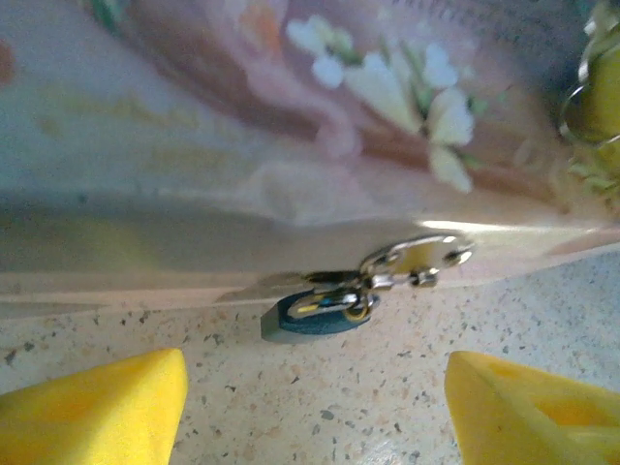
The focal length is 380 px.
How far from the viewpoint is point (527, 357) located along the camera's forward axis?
17.8 centimetres

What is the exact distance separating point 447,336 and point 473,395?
0.09 m

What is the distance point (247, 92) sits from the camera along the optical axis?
49 millimetres

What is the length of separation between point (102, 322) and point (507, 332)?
6.67 inches

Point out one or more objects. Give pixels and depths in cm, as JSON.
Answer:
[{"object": "bench", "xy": [417, 425], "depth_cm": 13.9}]

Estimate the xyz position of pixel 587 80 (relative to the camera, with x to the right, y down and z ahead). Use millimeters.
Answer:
(57, -31, 77)

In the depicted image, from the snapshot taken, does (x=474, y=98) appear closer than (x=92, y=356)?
Yes

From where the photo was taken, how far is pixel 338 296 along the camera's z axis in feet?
0.28

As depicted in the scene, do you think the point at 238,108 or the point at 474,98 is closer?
the point at 238,108

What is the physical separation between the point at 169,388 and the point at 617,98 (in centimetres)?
11.2

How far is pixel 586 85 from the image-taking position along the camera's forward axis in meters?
0.08

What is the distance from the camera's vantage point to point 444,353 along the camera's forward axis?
15.6cm

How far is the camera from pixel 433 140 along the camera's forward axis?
0.06 metres

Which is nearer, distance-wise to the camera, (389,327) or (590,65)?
(590,65)

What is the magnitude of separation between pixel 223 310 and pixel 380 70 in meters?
0.09

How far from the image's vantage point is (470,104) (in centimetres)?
6.8

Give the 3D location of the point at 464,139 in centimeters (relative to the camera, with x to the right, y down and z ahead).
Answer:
(2.6, -1.6, 6.4)

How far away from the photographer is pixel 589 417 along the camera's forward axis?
66mm
